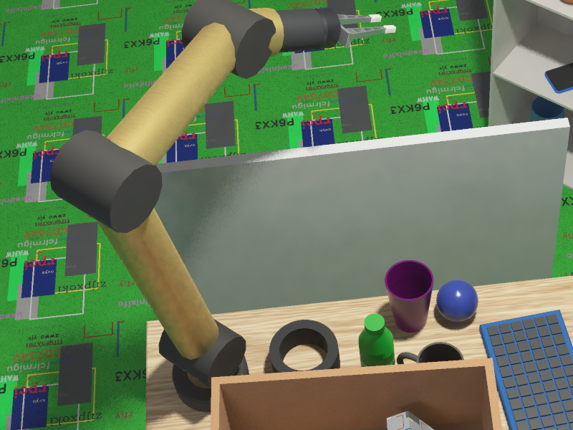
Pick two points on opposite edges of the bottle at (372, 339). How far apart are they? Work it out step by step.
Real span ~ 5.1 cm
Opposite edges: (358, 340), (392, 338)
Span in the image = sqrt((392 - 358)**2 + (340 - 338)**2) = 34 px
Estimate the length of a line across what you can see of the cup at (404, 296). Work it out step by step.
Real span ~ 6.5 cm
Opposite edges: (388, 296), (430, 296)
Span in the image = 430 - 388 = 42 px
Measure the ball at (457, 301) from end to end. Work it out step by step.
Real span ~ 6.5 cm
Opposite edges: (457, 279), (457, 321)
Span in the image = 321 - 279 = 42 px
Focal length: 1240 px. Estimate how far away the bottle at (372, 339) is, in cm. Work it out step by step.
Depth = focal length * real span / span in the image = 1240 * 5.1 / 34 = 186.0 cm
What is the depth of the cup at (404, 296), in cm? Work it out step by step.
Depth = focal length * real span / span in the image = 1240 * 6.5 / 42 = 191.9 cm
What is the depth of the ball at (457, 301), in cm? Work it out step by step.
Depth = focal length * real span / span in the image = 1240 * 6.5 / 42 = 191.9 cm
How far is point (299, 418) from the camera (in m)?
1.86
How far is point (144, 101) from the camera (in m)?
1.56
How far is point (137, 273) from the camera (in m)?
1.62
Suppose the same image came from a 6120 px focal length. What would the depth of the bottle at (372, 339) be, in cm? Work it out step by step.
Depth = focal length * real span / span in the image = 6120 * 5.1 / 34 = 918.0 cm
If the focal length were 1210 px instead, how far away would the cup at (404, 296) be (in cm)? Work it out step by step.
Depth = focal length * real span / span in the image = 1210 * 6.5 / 42 = 187.3 cm
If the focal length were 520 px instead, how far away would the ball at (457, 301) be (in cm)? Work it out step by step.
Depth = focal length * real span / span in the image = 520 * 6.5 / 42 = 80.5 cm
